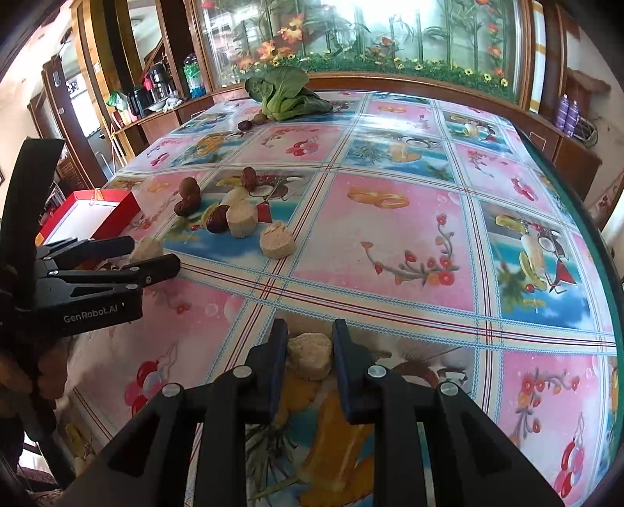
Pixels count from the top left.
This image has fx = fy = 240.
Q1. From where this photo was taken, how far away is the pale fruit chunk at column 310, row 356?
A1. About 4.1 inches

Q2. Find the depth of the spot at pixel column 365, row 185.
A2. About 8.0 inches

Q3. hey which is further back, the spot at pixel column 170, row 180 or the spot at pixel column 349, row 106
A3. The spot at pixel column 349, row 106

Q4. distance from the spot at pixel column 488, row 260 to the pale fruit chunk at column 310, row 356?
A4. About 5.5 inches

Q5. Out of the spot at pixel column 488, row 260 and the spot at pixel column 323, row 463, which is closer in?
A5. The spot at pixel column 323, row 463

